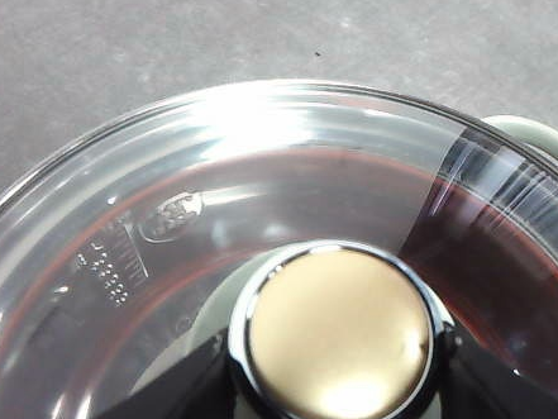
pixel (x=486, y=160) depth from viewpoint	0.23 m
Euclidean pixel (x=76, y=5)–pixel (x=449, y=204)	0.36 m
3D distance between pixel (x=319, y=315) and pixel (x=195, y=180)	0.13 m
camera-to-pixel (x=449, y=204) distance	0.23 m
